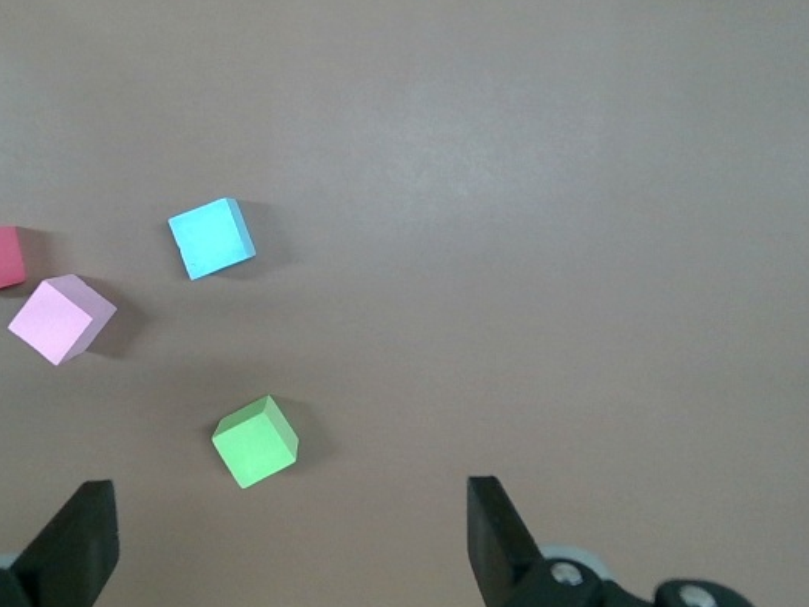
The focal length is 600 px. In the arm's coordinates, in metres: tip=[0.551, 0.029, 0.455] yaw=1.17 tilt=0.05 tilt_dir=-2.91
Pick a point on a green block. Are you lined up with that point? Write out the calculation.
Green block: at (256, 442)
Spot straight below the gripper: (331, 291)
Offset right in the picture ≈ -0.073 m
Offset up in the picture ≈ -0.138 m
Picture right, in the arm's axes = (cos(yaw), sin(yaw)) = (cos(1.17), sin(1.17)) = (0.390, 0.921)
Picture up, in the arm's axes = (-sin(yaw), cos(yaw)) = (-0.921, 0.390)
Move = offset right · picture right + offset up · picture up = -0.073 · (0.390, 0.921) + (-0.138) · (-0.921, 0.390) = (0.099, -0.121) m
Target = tip + move = (0.551, 0.029) + (0.099, -0.121) = (0.650, -0.092) m
Distance to move = √(0.099² + (-0.121)²) = 0.156 m
Lined up (within 0.02 m)? 0.156 ≥ 0.02, so no
